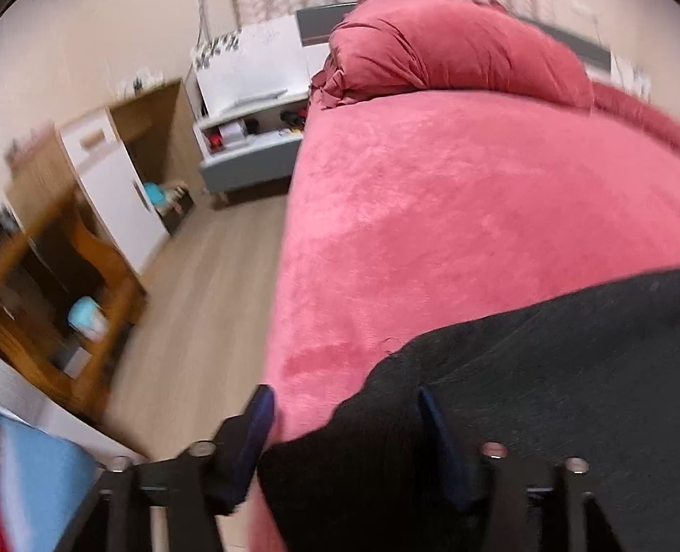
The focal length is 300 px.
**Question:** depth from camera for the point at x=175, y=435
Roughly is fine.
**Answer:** approximately 23 in

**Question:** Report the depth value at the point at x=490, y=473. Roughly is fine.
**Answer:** approximately 2 in

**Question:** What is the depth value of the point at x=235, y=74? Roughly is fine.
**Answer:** approximately 48 in

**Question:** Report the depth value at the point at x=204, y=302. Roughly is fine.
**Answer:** approximately 36 in

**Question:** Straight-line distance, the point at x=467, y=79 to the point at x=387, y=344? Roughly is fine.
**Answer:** approximately 31 in

